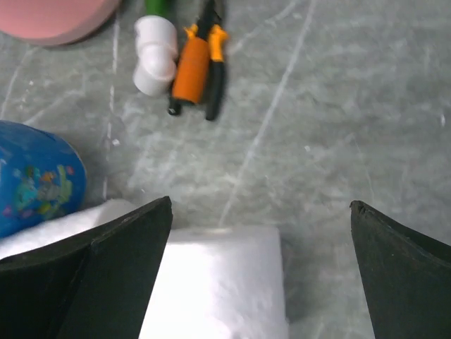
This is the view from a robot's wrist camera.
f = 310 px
1. Compared with the left side of the image, does the right side show more or less of the blue cartoon-eyed paper towel roll @ column 25, row 169?
less
2. Moving the blue cartoon-eyed paper towel roll @ column 25, row 169 away from the photo's centre by pulling: which side is the puller on, left or right?
left
3. Taking the top-left corner as the origin, which would have the minimum y pixel coordinate, the white roll @ column 218, row 289 or the blue cartoon-eyed paper towel roll @ column 25, row 169?
the blue cartoon-eyed paper towel roll
4. If you index the photo as a matrix with rows counted from the top, does the white roll @ column 218, row 289 sit in an earlier row than the blue cartoon-eyed paper towel roll @ column 25, row 169?
no
